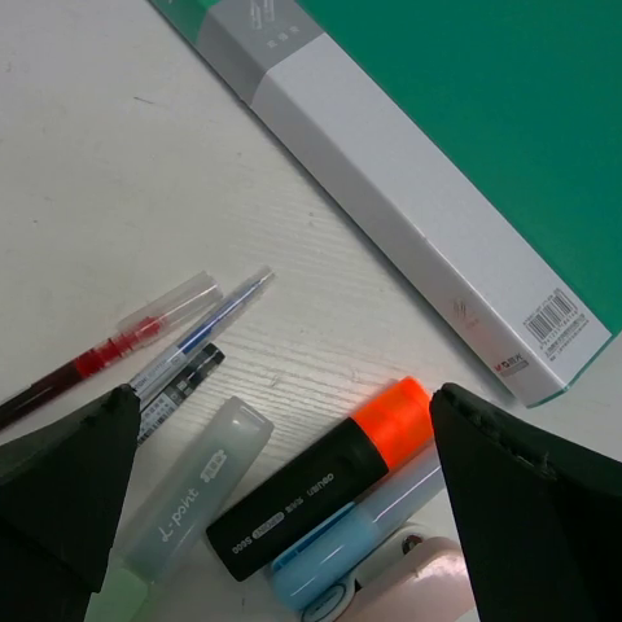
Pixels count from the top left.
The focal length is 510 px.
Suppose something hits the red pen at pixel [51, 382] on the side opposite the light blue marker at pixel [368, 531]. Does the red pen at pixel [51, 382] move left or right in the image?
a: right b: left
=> a
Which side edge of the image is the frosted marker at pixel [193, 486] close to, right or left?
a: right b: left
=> b
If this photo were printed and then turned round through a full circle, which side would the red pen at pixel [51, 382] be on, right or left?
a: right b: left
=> b
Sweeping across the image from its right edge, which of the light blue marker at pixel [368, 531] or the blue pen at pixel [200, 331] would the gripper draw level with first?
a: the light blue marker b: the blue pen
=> a
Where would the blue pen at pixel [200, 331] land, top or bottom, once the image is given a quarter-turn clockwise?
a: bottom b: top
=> b
